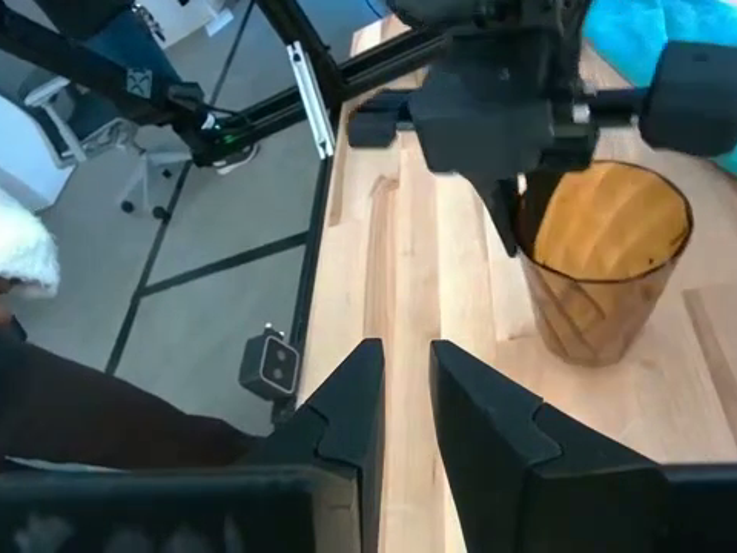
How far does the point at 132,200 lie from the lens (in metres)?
3.073

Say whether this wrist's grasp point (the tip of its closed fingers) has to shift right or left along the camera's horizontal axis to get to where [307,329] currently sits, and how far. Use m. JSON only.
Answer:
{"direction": "left", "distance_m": 0.072}

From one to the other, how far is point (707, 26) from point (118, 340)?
7.813 feet

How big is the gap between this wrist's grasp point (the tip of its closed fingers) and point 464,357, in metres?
0.015

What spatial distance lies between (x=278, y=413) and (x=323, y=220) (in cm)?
23.3

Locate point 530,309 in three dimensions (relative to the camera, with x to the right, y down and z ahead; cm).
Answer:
(12.7, 2.6, 39.4)

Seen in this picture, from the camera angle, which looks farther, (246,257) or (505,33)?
(246,257)

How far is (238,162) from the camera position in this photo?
263.1 cm

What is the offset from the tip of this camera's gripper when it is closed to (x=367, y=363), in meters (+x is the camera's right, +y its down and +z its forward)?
(-0.011, -0.003, -0.018)

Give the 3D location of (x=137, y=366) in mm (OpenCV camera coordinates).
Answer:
(-963, 374, 2090)

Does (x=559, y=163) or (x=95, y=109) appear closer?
(x=559, y=163)

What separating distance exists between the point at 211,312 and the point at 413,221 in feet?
5.465

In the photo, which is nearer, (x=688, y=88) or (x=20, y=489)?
(x=20, y=489)

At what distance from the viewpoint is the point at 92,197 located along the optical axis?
342.3cm

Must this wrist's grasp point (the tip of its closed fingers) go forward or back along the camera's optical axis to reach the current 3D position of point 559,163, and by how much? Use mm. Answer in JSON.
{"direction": "forward", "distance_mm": 133}

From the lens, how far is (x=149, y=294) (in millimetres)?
2355

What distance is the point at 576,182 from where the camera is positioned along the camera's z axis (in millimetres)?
293

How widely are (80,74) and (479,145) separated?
62.0 centimetres

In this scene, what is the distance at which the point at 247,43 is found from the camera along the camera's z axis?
3.510 meters

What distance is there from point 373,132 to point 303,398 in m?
0.271

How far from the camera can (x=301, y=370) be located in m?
0.474

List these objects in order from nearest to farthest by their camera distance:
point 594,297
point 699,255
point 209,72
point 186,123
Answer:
point 594,297 < point 699,255 < point 186,123 < point 209,72

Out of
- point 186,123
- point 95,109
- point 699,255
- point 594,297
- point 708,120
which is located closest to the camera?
point 708,120

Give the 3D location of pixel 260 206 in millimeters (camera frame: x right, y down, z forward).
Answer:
(-489, -316, 2273)

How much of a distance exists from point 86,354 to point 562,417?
2.672 metres

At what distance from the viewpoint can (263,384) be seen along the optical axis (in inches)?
16.94

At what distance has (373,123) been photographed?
270mm
